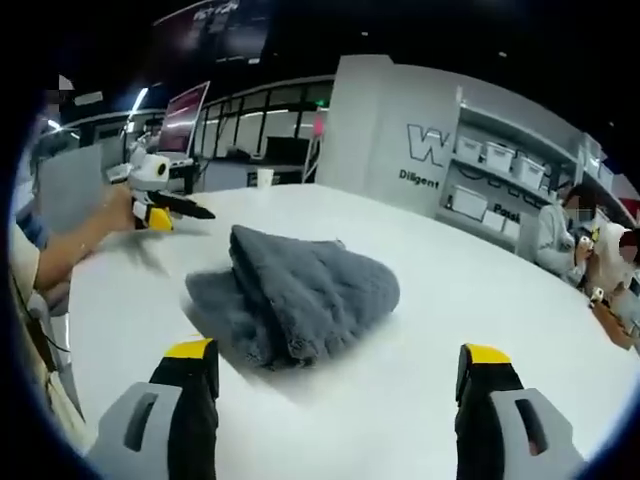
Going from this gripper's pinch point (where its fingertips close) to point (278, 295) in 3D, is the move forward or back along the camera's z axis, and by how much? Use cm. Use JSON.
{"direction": "forward", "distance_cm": 3.5}

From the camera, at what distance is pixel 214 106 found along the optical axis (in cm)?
394.1

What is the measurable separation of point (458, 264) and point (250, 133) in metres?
4.621

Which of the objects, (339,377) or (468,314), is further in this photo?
(468,314)

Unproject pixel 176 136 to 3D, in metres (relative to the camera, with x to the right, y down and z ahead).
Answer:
(-0.496, -0.361, 0.471)

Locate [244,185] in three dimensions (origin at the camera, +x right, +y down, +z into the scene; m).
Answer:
(-0.941, -0.690, 2.095)

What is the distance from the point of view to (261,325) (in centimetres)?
16.2

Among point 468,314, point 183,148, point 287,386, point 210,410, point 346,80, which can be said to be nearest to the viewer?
point 210,410

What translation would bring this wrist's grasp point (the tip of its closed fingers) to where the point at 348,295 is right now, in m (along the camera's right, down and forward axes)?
(0.006, -0.010, 0.073)

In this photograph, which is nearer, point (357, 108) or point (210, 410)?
point (210, 410)

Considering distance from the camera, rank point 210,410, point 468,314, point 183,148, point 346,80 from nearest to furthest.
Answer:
point 210,410 < point 468,314 < point 183,148 < point 346,80

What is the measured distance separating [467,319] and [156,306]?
0.429 meters

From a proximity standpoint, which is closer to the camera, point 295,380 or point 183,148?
point 295,380

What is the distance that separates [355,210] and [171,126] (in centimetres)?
76.4

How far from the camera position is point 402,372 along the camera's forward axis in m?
0.176

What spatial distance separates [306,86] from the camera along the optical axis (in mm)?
2975

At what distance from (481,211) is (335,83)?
7.999ft

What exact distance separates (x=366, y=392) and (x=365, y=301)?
0.089 meters

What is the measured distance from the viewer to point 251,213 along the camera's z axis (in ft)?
1.716

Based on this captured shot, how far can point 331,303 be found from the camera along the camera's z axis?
183mm

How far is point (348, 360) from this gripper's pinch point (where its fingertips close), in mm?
78

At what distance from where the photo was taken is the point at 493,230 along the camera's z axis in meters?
1.676

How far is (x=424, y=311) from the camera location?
27.7 cm

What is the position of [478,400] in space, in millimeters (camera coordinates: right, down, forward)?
(62, 64, 55)

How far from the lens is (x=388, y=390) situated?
0.156m

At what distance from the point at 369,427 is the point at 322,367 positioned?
7.2 centimetres

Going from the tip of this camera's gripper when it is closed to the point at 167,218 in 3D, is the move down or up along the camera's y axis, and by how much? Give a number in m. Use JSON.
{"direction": "up", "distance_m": 0.097}
